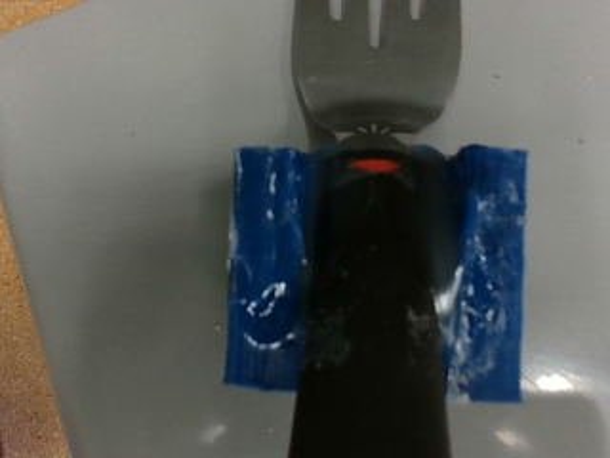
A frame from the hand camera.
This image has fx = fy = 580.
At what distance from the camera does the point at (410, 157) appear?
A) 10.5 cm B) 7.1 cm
A)

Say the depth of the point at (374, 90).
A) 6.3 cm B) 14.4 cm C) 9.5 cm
B)

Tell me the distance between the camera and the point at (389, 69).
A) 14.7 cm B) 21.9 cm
A)

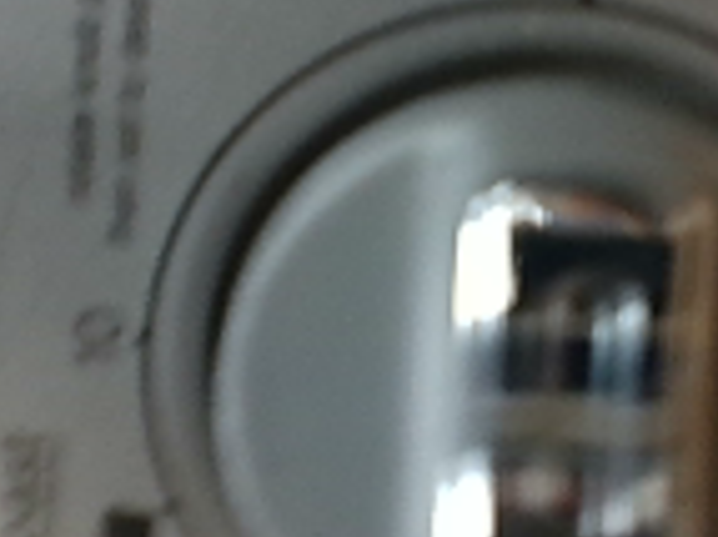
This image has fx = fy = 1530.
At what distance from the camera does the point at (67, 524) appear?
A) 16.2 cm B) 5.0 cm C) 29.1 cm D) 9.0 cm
D)

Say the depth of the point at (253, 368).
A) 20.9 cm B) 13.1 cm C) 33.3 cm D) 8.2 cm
D)

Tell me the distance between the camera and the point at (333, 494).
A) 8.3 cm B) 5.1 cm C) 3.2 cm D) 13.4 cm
A)

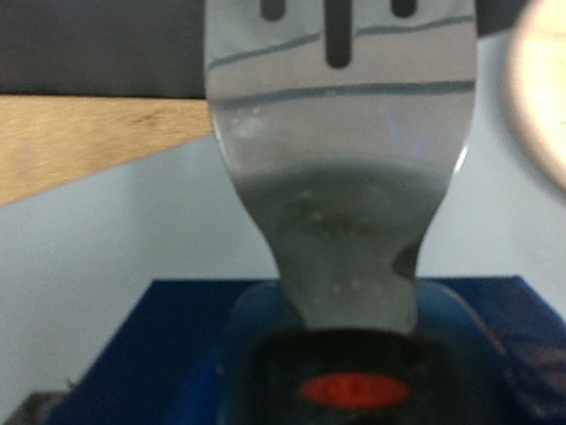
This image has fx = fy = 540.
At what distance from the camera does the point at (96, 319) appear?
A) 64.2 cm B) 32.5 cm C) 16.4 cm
C)

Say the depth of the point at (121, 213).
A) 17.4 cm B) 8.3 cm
A)

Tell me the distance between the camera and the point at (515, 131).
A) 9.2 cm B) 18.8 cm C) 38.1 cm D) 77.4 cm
B)

